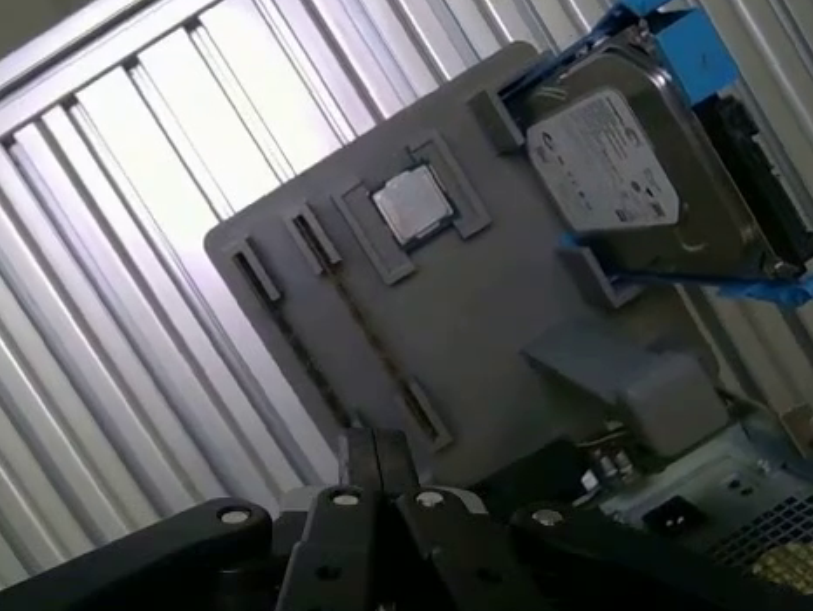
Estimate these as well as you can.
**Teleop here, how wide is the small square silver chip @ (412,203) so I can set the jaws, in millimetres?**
32

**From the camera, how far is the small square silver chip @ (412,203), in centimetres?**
35.5

